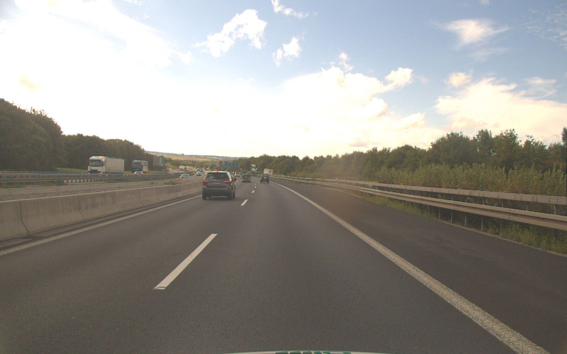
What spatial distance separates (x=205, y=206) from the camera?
2326cm

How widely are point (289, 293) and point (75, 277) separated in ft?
11.1

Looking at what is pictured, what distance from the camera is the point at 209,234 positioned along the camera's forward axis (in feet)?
40.1

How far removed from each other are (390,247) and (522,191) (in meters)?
5.61

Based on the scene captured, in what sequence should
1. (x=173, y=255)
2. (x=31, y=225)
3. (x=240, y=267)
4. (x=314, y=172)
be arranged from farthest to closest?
(x=314, y=172), (x=31, y=225), (x=173, y=255), (x=240, y=267)

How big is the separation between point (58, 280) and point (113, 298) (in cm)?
137

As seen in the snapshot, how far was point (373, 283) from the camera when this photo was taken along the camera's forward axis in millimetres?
6855

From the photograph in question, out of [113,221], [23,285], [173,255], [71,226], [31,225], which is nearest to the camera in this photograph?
[23,285]

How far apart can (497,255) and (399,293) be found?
4.19m

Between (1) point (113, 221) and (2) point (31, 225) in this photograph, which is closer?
(2) point (31, 225)

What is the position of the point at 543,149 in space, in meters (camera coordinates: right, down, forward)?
(37.40, -3.46, 69.84)

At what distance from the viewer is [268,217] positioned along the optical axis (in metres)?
17.4

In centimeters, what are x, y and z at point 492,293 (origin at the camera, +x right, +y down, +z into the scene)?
(275, 153, 641)

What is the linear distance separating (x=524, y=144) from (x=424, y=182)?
192 ft

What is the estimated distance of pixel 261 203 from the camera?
992 inches

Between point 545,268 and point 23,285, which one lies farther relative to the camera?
point 545,268

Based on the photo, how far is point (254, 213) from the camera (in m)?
18.9

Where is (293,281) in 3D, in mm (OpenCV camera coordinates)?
(81, 1489, 6913)

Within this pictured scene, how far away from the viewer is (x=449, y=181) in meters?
19.0

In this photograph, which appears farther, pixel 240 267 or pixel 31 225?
pixel 31 225

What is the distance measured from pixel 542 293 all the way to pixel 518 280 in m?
0.75

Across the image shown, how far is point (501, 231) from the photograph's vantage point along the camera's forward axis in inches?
580

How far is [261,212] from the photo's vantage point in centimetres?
1990
